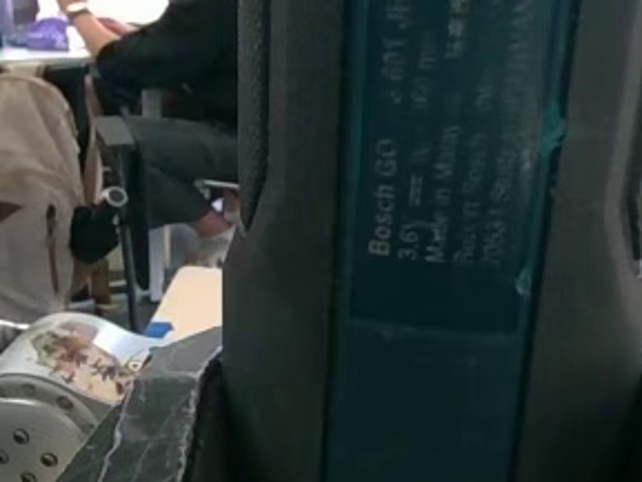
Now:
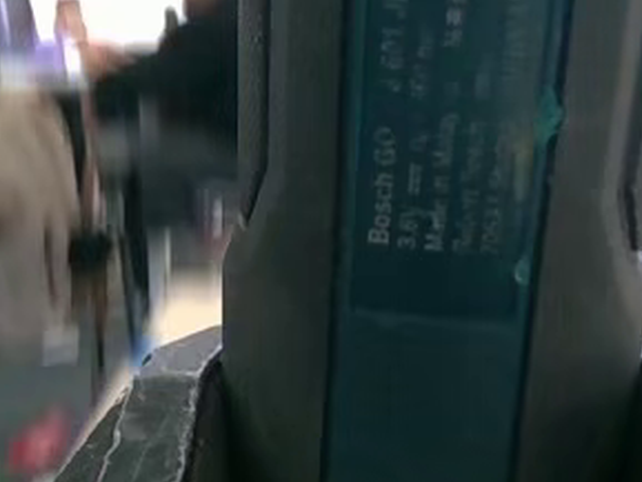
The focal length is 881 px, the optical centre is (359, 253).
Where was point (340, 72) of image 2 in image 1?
on the gripper
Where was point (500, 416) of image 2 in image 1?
on the gripper
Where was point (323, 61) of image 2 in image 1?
on the gripper
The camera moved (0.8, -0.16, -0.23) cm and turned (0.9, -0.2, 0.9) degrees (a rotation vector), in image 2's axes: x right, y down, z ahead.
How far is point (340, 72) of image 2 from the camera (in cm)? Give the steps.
Same point in image 1: it moves with the camera, so can't triangulate
Depth by eye ~ 6.1 cm
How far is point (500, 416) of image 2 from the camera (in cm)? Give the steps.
Same point in image 1: it moves with the camera, so can't triangulate
Depth by eye ~ 6.8 cm
